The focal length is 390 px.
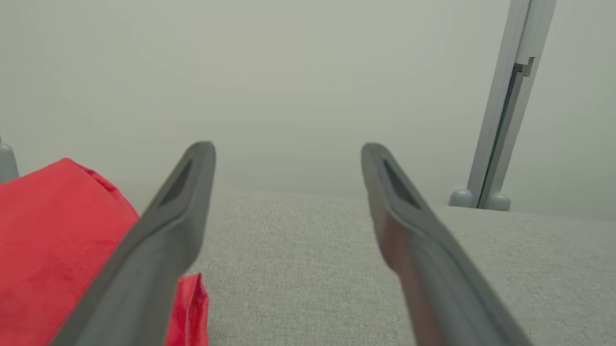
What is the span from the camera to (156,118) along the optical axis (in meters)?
0.746

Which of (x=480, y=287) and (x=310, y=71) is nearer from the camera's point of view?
(x=480, y=287)

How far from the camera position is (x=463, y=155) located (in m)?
0.722

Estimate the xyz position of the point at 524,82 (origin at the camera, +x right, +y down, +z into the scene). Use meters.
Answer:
(0.370, -0.154, 0.653)

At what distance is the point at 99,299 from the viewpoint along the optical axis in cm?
6.6

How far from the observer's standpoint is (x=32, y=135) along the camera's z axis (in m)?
0.794

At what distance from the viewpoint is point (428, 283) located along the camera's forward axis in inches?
2.80

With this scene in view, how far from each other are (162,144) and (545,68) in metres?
0.712

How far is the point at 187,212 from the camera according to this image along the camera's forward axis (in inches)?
3.24

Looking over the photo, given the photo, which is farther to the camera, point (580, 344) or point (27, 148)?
point (27, 148)

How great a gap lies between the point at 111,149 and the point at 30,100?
19.0 centimetres

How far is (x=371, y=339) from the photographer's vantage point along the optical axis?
28.1 cm

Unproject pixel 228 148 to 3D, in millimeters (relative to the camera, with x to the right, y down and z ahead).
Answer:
(-154, -49, 760)

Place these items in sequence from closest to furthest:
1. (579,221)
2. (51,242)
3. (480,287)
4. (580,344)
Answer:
(480,287) < (51,242) < (580,344) < (579,221)

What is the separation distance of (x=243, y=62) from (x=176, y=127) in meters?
0.193

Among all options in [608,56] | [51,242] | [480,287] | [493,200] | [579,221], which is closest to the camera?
[480,287]

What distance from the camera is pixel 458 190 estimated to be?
758 mm

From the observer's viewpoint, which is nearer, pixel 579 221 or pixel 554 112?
pixel 579 221

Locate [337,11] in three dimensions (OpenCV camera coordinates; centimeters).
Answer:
(4.9, -26.9, 62.3)

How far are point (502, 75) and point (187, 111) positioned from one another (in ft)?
1.876

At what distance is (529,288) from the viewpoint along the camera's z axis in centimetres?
33.4

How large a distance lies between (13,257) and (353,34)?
22.19 inches

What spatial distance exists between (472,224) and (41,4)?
0.793 m
